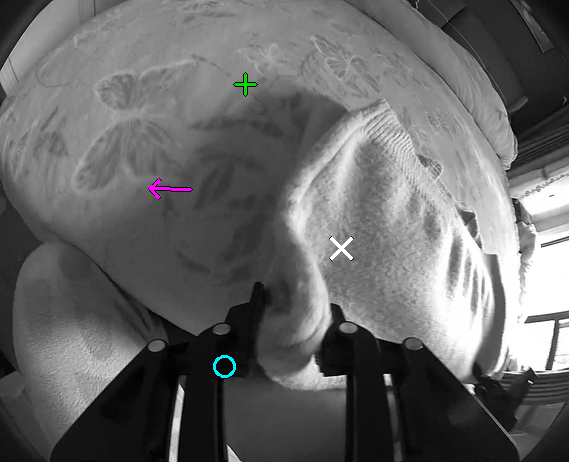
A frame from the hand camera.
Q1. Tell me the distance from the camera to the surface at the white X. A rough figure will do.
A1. 0.15 metres

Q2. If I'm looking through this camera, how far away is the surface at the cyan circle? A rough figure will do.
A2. 0.06 metres

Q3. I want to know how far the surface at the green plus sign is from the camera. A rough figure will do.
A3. 0.17 metres

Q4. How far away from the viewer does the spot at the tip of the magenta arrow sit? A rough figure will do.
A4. 0.12 metres

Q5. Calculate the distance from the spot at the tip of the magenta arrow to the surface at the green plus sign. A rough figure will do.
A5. 0.13 metres

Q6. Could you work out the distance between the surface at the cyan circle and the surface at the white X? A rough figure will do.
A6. 0.11 metres

